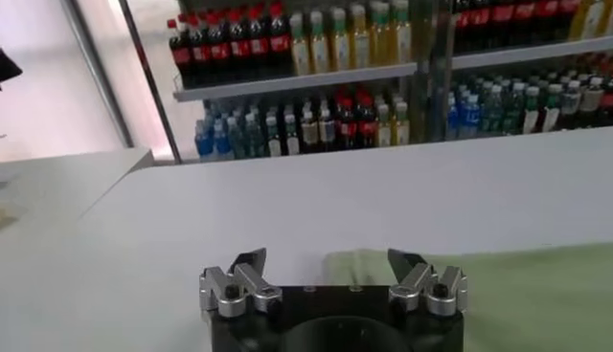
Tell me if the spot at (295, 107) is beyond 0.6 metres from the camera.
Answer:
Yes.
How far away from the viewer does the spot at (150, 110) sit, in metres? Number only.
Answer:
1.986
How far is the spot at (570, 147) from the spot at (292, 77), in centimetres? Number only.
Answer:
91.5
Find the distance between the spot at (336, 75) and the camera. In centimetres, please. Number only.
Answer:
112.2
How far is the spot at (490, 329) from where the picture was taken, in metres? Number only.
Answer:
0.197
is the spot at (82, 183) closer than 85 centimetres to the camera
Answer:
Yes.
